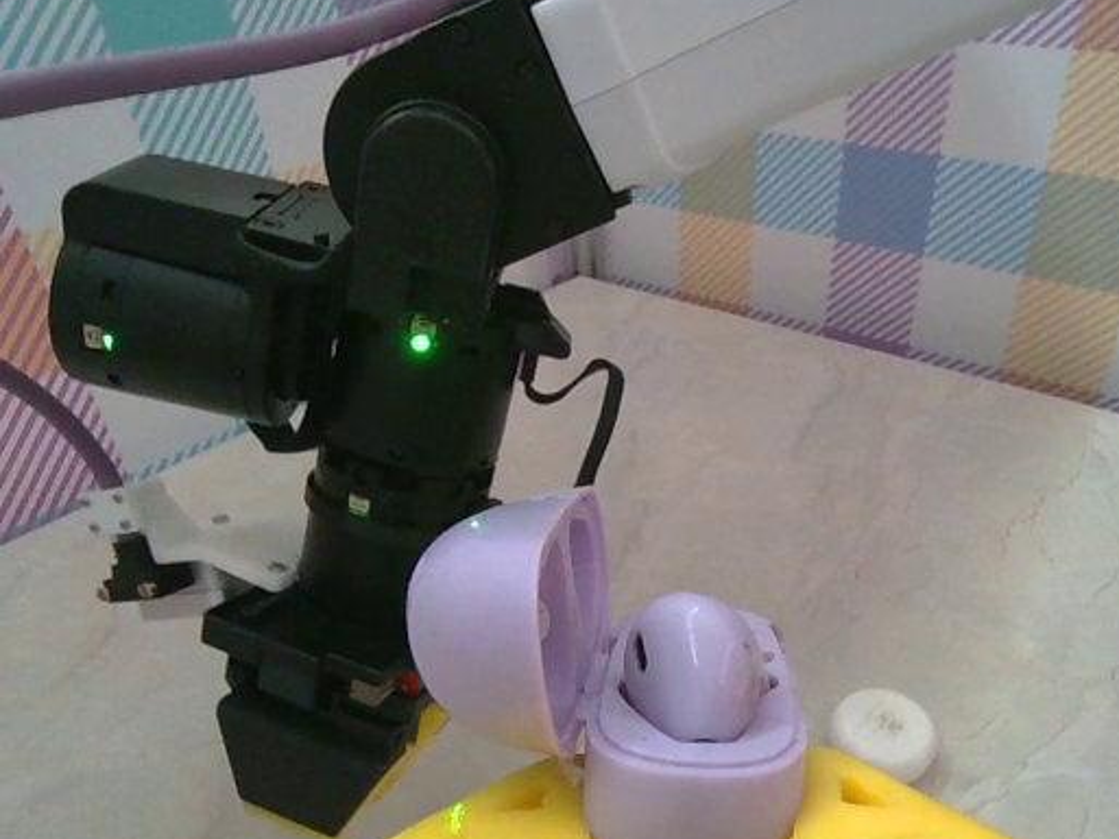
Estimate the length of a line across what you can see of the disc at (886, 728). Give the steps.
True span ≈ 4.8 cm
Edges: (838, 705), (936, 753)
Apparent span = √((936 - 838)² + (753 - 705)²) = 109 px
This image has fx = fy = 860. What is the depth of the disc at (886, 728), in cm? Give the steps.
Distance from the camera = focal length · true span / apparent span = 860 · 4.8 / 109 = 37.9 cm
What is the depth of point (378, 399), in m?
0.251
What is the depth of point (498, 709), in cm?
7.3
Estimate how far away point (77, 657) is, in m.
0.450
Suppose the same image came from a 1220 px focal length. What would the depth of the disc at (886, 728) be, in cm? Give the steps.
Distance from the camera = focal length · true span / apparent span = 1220 · 4.8 / 109 = 53.7 cm
